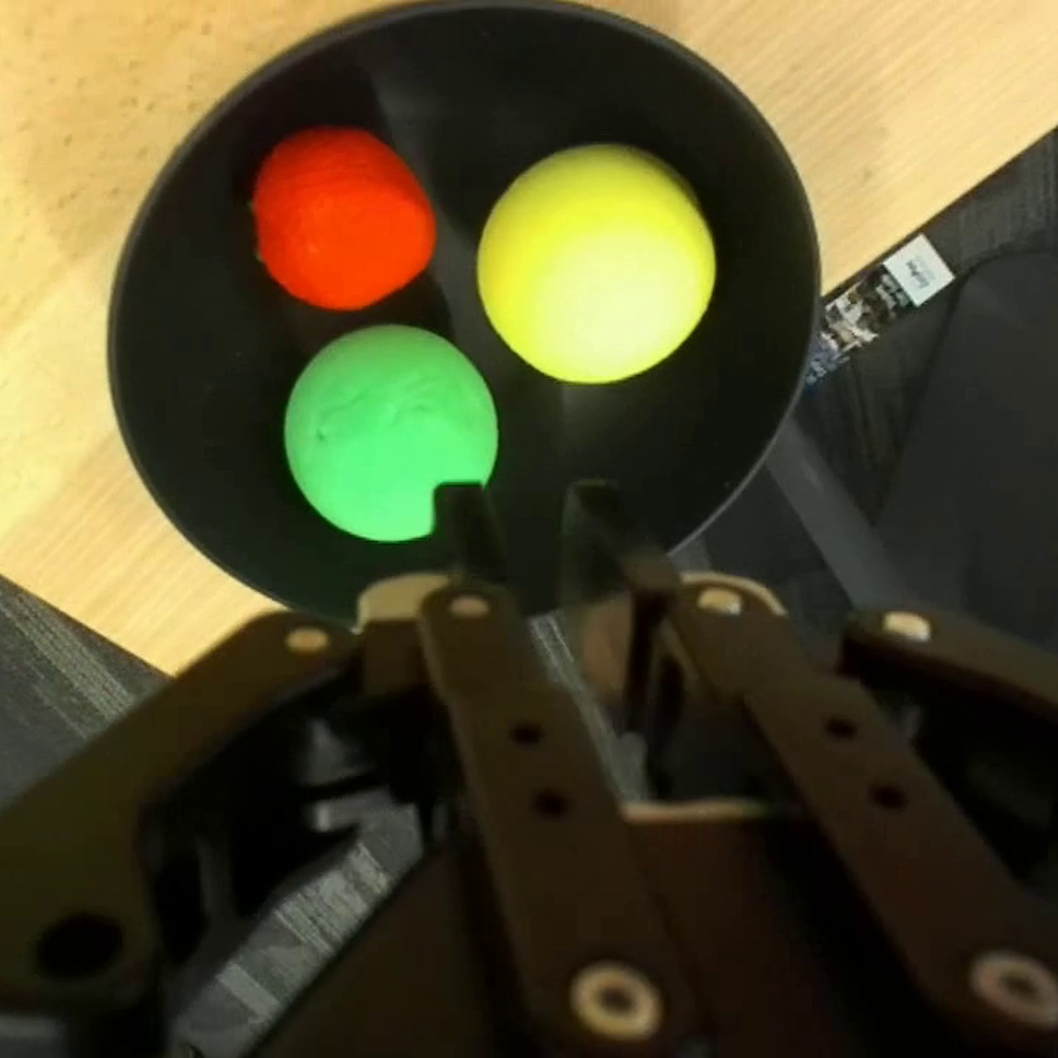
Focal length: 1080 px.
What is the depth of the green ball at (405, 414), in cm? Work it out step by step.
True size: about 5.6 cm
Edges: (307, 500), (469, 360)
Apparent size = sqrt((469 - 307)^2 + (500 - 360)^2) = 214 px
Depth = focal length * true size / apparent size = 1080 * 5.6 / 214 = 28.3 cm
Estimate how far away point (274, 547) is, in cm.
29.4
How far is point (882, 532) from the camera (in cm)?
149.4
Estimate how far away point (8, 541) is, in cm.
36.3
